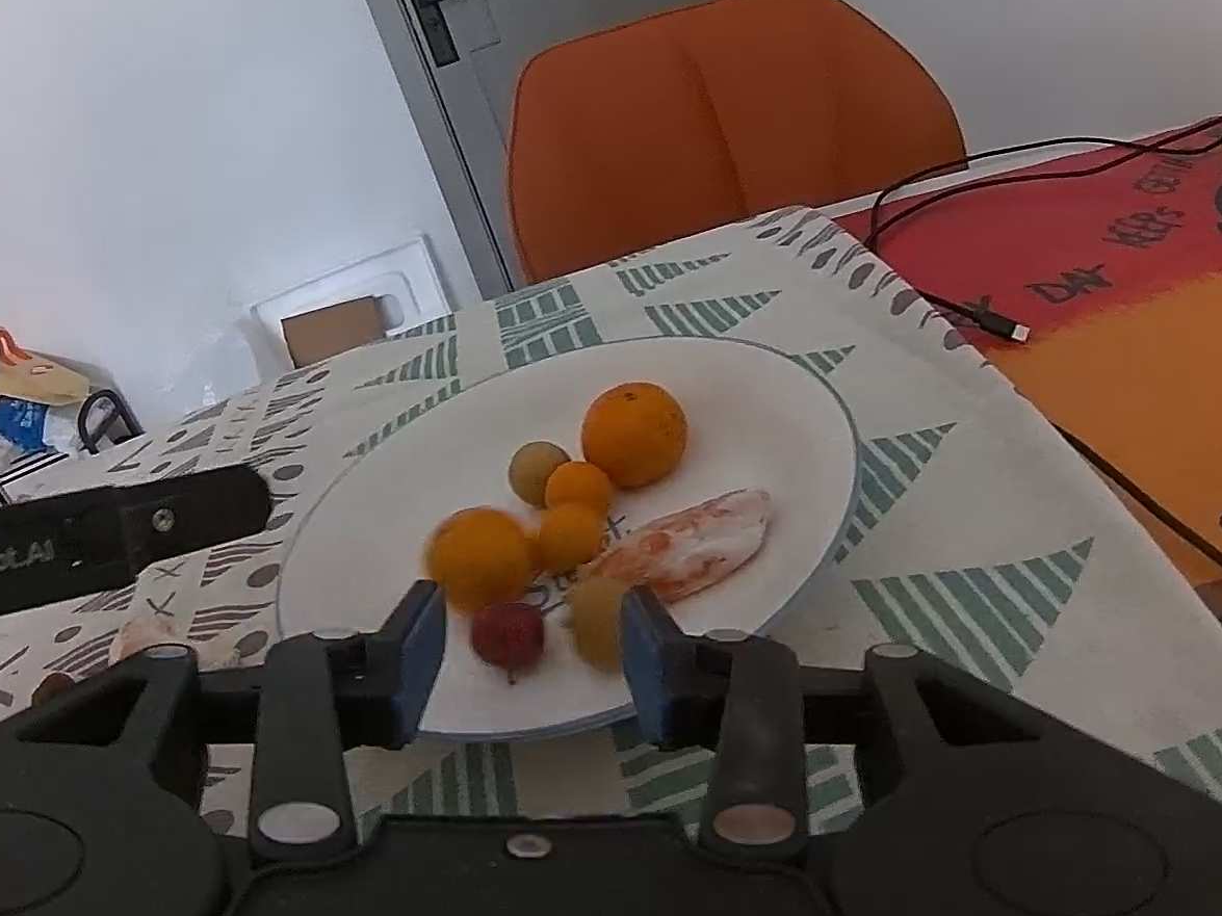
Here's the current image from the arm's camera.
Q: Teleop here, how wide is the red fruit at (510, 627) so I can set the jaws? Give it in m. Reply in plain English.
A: That'd be about 0.024m.
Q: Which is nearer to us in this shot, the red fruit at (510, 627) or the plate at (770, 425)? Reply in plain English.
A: Pretty sure it's the red fruit.
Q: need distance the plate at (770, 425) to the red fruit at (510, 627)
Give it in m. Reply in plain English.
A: roughly 0.117m
